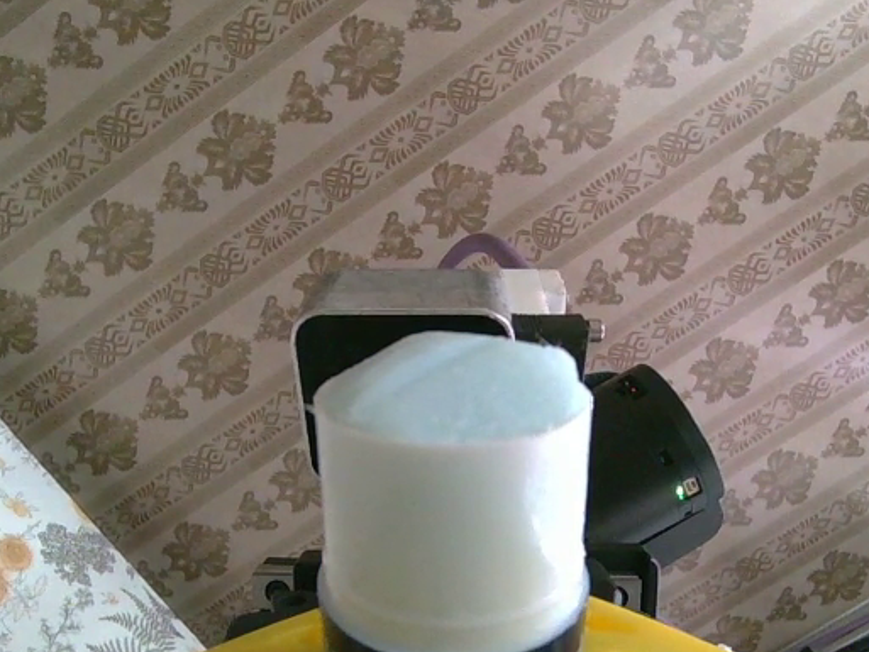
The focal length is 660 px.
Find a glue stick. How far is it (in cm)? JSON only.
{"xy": [454, 436], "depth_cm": 4.6}
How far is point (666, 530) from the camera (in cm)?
23.1
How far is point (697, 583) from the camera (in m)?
0.704
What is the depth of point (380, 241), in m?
0.601
